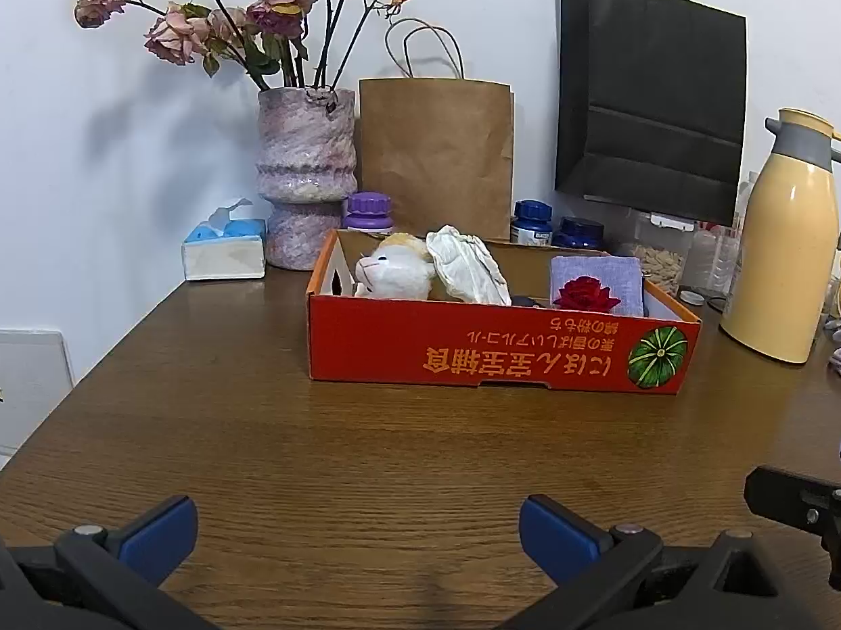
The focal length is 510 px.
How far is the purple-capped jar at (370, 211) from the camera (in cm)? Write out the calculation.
Physical size: about 5.6 cm
Edge pixels: (344, 210), (389, 212)
Apparent size = sqrt((389 - 344)^2 + (212 - 210)^2) = 45 px
Depth = focal length * physical size / apparent size = 510 * 5.6 / 45 = 63.5 cm
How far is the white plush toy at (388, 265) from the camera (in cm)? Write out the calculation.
Physical size: about 6.2 cm
Edge pixels: (357, 264), (434, 267)
Apparent size = sqrt((434 - 357)^2 + (267 - 264)^2) = 77 px
Depth = focal length * physical size / apparent size = 510 * 6.2 / 77 = 41.1 cm
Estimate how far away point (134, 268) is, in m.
0.774
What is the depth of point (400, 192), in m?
0.636
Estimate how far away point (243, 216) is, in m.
0.700
